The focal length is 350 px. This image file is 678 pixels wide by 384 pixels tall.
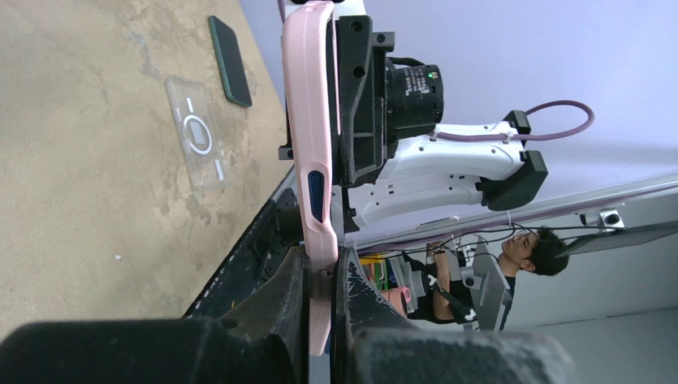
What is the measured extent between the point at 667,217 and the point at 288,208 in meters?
0.805

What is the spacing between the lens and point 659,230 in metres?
0.701

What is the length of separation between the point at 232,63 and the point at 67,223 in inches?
15.52

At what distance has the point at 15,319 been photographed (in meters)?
0.241

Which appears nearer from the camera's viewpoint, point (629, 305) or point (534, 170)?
point (534, 170)

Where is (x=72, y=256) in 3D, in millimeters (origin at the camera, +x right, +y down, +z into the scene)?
(-218, 53, 286)

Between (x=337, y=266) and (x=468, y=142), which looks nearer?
(x=337, y=266)

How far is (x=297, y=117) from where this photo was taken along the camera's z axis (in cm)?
10.9

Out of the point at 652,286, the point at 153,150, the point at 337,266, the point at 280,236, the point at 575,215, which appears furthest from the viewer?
the point at 652,286

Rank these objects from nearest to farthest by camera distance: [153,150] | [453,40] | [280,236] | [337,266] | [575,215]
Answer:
[337,266], [153,150], [280,236], [453,40], [575,215]

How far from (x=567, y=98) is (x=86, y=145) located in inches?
31.82

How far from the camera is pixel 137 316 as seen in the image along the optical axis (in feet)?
1.073

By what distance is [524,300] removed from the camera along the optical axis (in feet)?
10.431

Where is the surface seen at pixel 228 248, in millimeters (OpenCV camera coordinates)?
(-152, 78, 482)

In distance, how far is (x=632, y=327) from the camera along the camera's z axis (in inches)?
119.03

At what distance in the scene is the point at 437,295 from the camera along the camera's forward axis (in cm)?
153.6

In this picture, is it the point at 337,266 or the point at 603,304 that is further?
the point at 603,304

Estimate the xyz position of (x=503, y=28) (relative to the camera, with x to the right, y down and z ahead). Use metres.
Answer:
(0.315, -0.314, 0.662)

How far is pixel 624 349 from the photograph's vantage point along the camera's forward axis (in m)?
2.893

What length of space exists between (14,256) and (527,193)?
52.1 cm

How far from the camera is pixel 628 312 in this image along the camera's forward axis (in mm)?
3071

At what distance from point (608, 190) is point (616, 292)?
3.033 metres

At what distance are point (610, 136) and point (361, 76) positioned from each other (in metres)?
0.753
